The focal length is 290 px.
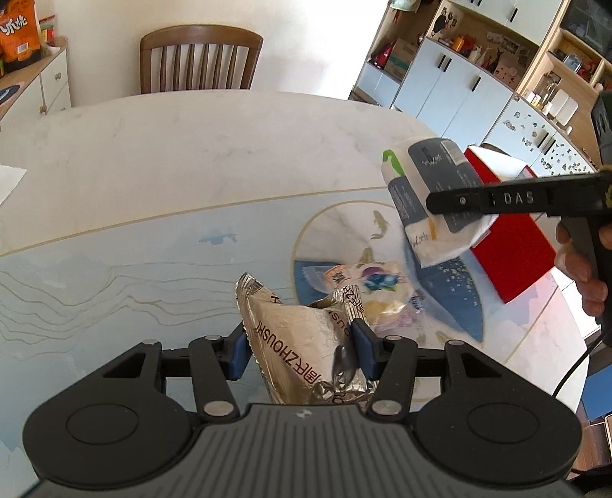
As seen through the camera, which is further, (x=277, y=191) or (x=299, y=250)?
(x=277, y=191)

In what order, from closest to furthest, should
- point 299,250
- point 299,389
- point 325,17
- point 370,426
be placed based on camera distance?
point 370,426, point 299,389, point 299,250, point 325,17

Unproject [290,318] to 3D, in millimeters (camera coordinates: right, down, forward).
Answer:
(-6, 28, 129)

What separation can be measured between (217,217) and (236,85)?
0.95 meters

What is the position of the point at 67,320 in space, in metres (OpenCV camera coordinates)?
(-0.191, 0.052, 0.169)

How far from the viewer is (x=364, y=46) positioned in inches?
41.80

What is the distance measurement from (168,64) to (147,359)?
1.11 meters

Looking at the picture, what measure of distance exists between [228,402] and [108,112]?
0.48 meters

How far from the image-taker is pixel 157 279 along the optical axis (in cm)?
21.8

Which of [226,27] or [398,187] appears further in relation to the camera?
[226,27]

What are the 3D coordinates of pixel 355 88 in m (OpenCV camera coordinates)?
(0.578, -1.872, 2.779)

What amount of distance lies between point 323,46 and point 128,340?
4.250 feet

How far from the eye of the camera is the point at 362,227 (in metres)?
0.33

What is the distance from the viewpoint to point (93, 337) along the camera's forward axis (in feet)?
0.56

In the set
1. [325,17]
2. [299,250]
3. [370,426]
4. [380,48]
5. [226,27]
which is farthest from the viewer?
[380,48]

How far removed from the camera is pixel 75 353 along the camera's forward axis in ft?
0.52

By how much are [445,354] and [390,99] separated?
292.6 cm

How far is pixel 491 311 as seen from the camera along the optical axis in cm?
31.1

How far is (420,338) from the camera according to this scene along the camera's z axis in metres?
0.26

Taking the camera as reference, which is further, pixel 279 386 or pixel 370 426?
pixel 279 386

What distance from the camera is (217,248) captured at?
254 mm

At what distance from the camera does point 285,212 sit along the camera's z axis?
0.30 m

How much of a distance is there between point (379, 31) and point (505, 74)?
1.42m
